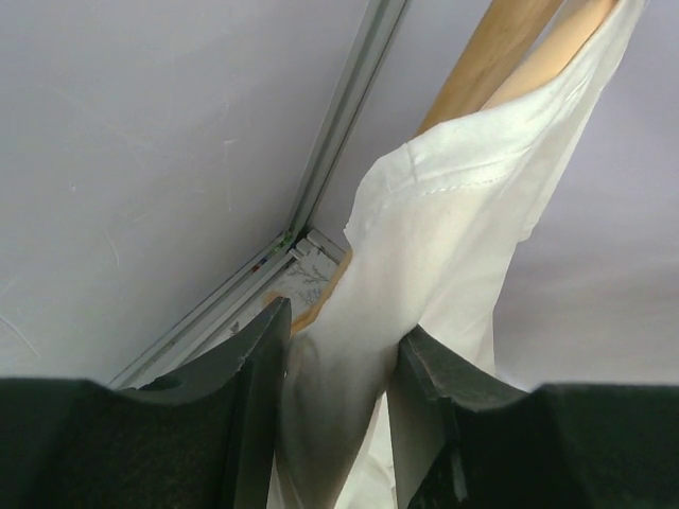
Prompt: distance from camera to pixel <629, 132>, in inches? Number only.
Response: 14

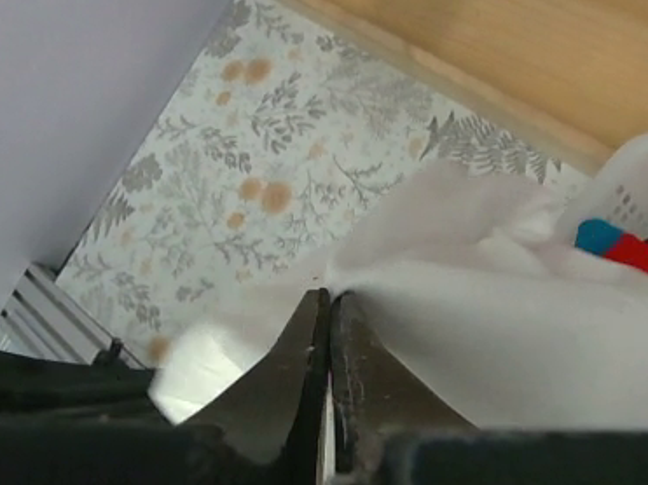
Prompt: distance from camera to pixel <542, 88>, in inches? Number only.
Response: 25

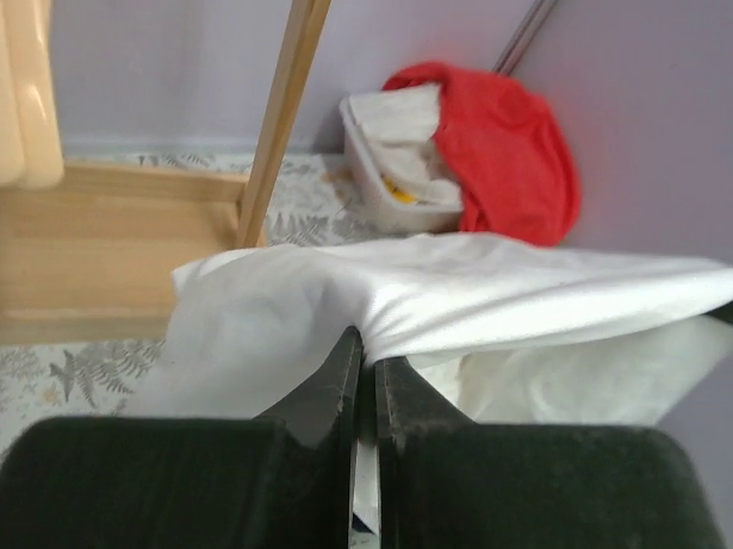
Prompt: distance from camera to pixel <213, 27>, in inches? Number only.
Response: 25

